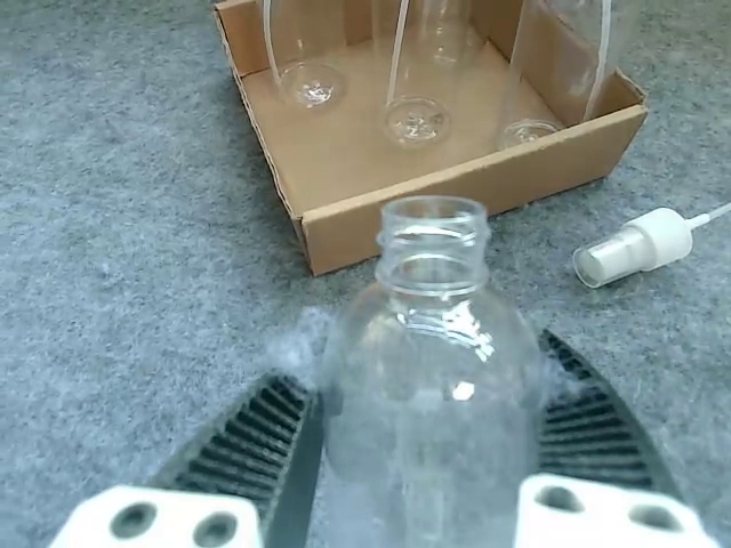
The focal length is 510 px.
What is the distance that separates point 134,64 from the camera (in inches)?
12.12

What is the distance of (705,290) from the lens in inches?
8.35

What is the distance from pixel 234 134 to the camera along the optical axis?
0.273m

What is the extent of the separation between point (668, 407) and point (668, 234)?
0.066 meters

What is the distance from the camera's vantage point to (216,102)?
287mm

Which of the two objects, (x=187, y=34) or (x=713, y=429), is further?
(x=187, y=34)

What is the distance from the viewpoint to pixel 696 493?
0.563ft

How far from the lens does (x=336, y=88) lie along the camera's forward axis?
0.285 m

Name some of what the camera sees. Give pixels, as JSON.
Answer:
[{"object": "uncapped bottle", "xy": [434, 263]}]

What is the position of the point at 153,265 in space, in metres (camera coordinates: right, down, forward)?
(-0.094, -0.003, 0.230)

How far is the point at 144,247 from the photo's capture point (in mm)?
236

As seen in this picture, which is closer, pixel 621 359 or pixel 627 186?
pixel 621 359

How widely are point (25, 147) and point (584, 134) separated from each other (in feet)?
0.904

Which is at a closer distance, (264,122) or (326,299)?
(326,299)

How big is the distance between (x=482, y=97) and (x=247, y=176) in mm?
132

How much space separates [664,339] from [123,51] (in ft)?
1.077

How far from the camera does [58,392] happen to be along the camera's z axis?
200 millimetres

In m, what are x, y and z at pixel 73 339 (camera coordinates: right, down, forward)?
(-0.119, 0.027, 0.212)
